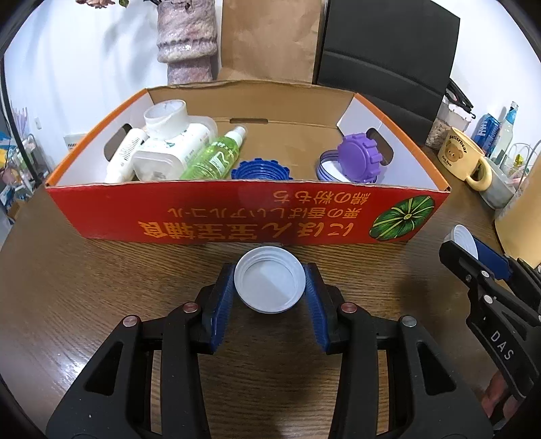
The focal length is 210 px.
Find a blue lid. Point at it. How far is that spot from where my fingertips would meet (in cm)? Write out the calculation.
Where the fingertips would meet: pixel (269, 268), depth ≈ 13.1 cm
Blue lid: pixel (260, 171), depth ≈ 18.5 cm
Forward = object depth − fingertip depth = 18.5 − 13.1 = 5.4 cm
Right of the fingertips ≈ -0.8 cm
Down from the fingertips ≈ -7.4 cm
Total distance = √(forward² + right² + down²) = √(5.4² + (-0.8)² + (-7.4)²) = 9.2 cm
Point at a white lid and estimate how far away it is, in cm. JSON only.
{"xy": [269, 279], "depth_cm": 11.0}
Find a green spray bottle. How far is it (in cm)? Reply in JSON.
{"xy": [216, 155], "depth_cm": 17.9}
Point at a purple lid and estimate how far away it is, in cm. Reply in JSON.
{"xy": [358, 159], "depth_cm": 18.7}
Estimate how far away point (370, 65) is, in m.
0.26
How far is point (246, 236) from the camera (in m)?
0.14
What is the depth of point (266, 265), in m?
0.12
